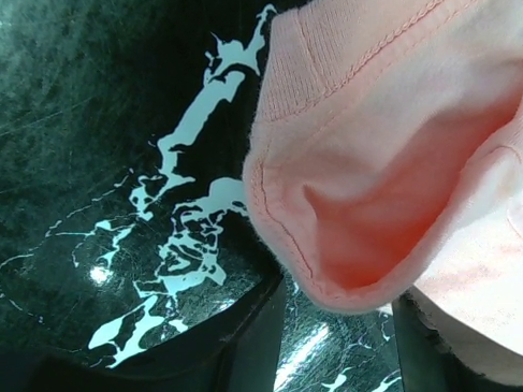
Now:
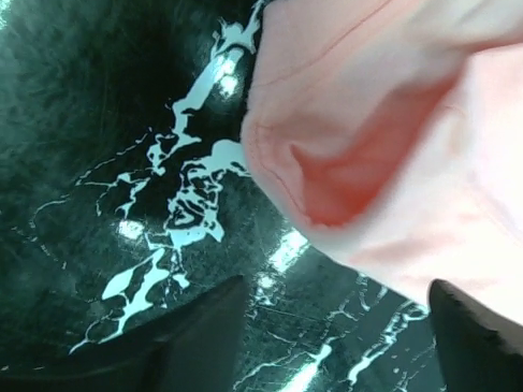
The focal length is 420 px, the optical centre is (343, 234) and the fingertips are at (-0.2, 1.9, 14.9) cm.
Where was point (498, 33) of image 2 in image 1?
out of view
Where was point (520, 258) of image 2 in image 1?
out of view
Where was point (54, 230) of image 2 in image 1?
[24, 284]
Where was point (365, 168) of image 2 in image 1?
[394, 207]
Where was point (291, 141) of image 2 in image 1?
[304, 181]
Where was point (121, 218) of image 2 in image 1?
[104, 268]
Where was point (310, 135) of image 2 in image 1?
[328, 173]
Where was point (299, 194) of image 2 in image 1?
[311, 251]
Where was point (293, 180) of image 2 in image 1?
[305, 232]
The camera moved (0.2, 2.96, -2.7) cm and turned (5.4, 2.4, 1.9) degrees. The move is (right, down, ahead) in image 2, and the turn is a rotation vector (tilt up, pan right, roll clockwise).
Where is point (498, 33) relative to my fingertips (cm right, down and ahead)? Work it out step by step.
In image 1: out of view, so can't triangulate
Depth by eye ≈ 16.1 cm
Right of the camera = (x - centre x) · depth / focal length = (498 - 343) · 16.1 / 420 = 5.9 cm
Down from the camera = (y - centre y) · depth / focal length = (33 - 234) · 16.1 / 420 = -7.7 cm
Offset = (right, down, depth) - fingertips = (5.9, -7.7, 16.1) - (-0.2, 1.9, 14.9) = (6.1, -9.6, 1.2) cm
Between the fingers? no
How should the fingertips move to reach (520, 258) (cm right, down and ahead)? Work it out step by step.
In image 1: out of view, so can't triangulate
Depth by eye ≈ 24.2 cm
Right of the camera = (x - centre x) · depth / focal length = (520 - 343) · 24.2 / 420 = 10.2 cm
Down from the camera = (y - centre y) · depth / focal length = (258 - 234) · 24.2 / 420 = 1.4 cm
Offset = (right, down, depth) - fingertips = (10.2, 1.4, 24.2) - (-0.2, 1.9, 14.9) = (10.4, -0.5, 9.3) cm
Between the fingers? no
